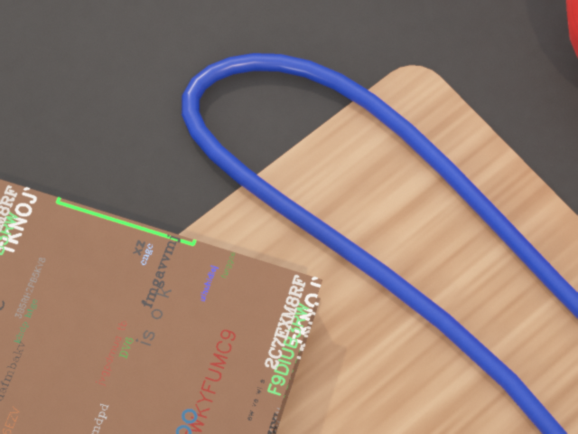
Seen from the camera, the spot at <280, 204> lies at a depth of 0.360 m.
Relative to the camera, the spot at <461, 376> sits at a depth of 0.347 m.
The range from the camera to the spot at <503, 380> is 0.342 m.
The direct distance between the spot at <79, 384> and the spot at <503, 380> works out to 0.118 m.
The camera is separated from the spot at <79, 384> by 0.326 m.
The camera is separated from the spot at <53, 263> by 0.339 m.
